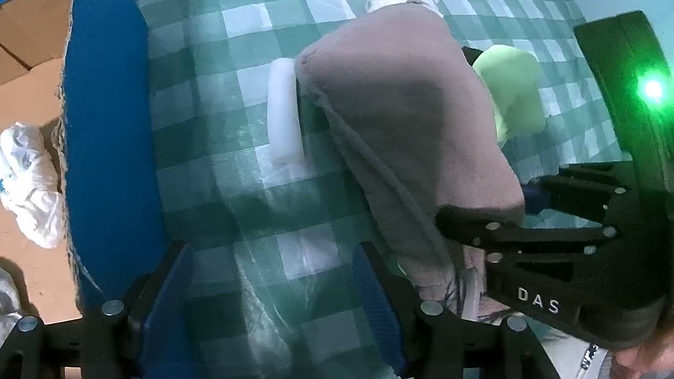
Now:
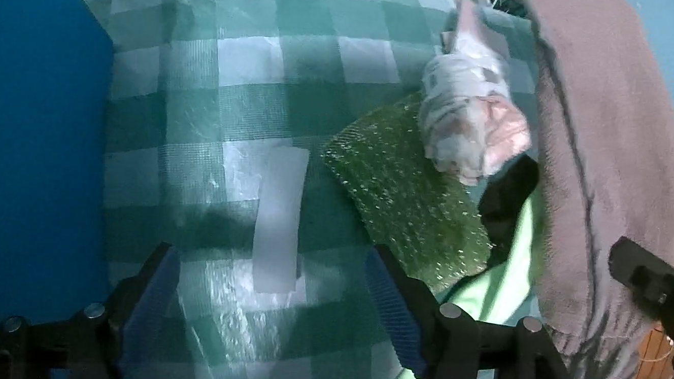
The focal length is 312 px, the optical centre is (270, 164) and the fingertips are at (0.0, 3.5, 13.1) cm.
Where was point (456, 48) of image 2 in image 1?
out of view
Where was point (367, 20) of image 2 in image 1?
out of view
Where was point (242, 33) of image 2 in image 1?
[237, 5]
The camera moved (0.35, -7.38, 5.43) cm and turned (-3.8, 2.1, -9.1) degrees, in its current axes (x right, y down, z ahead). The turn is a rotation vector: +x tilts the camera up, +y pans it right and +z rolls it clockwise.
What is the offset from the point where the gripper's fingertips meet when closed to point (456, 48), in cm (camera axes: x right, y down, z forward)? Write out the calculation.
Match in image 1: out of view, so can't triangulate
Depth by eye ≈ 14.4 cm
Right of the camera ≈ 10.4 cm
Down from the camera ≈ -6.5 cm
Offset = (right, down, depth) − fingertips = (10.4, -6.5, 14.4) − (0.0, 3.5, 13.1) = (10.4, -10.0, 1.3) cm
If I closed now, would that point be between the fingertips? no
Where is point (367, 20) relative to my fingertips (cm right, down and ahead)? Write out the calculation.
Match in image 1: out of view, so can't triangulate
Depth by eye ≈ 17.2 cm
Right of the camera ≈ 6.0 cm
Down from the camera ≈ -8.9 cm
Offset = (right, down, depth) − fingertips = (6.0, -8.9, 17.2) − (0.0, 3.5, 13.1) = (6.0, -12.4, 4.1) cm
If I closed now, would that point be between the fingertips? no
